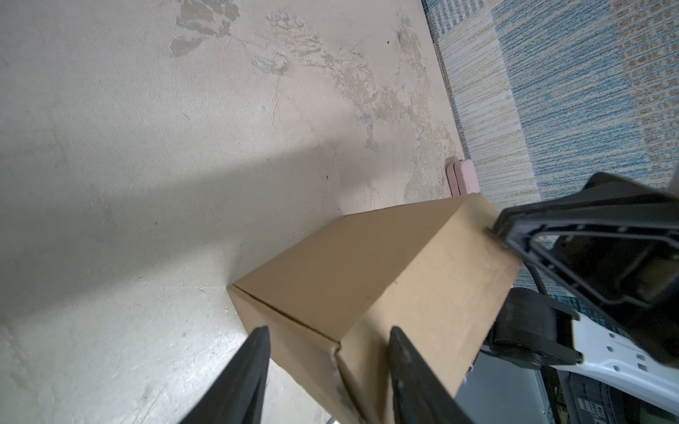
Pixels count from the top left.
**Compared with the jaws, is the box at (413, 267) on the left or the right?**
Right.

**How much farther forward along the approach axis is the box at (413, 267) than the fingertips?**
0.032m.

